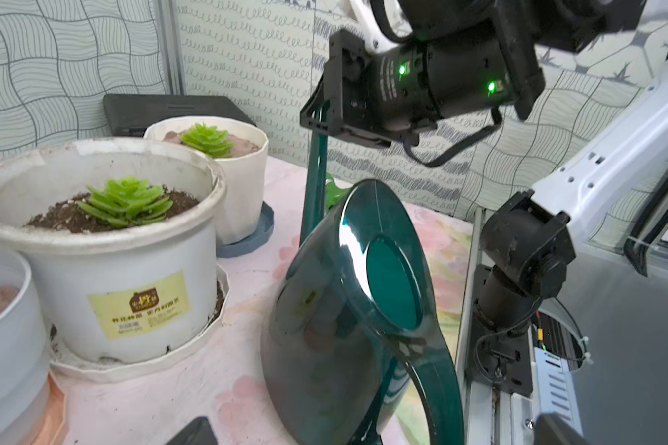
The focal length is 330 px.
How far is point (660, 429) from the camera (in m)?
0.34
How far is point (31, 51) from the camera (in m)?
0.52
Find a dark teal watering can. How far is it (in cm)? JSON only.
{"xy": [353, 336], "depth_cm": 20.6}
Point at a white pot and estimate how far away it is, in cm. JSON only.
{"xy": [98, 274], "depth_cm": 23.3}
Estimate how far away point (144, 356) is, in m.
0.29
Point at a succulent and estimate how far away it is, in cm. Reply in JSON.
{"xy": [128, 204], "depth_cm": 27.0}
